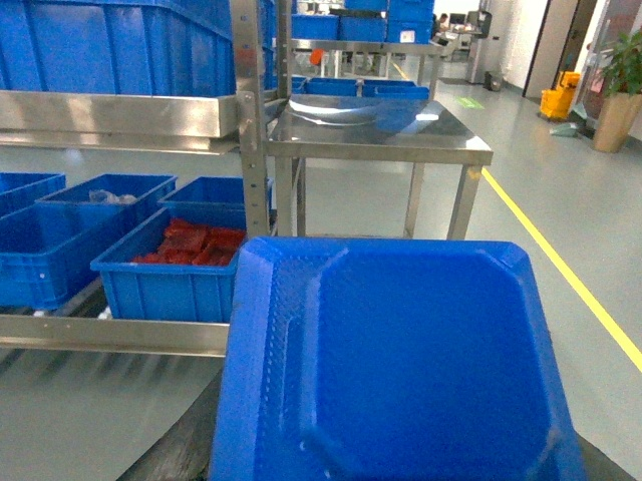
> does the camera sit more than 29 mm from the surface at [446, 261]
yes
> Tell me how far into the scene the surface at [177, 190] sits, measured from the camera. (Unit: millimeters) Just the number.
1572
> The dark grey strip at [179, 456] and the surface at [176, 96]: which one is nearer to the camera?
dark grey strip at [179, 456]
> Give me the depth of the surface at [226, 109]. (Unit: millimeters) Just the number.
793
> Estimate the camera's range to the surface at [184, 436]. (Unit: millimeters) Just the number.
67
> How much distance lies between the surface at [129, 219] and the dark grey strip at [179, 456], point to point in millimeters? Just the number.
1543
> Quick one: depth of the surface at [129, 219] in millimeters? Just the number.
1438
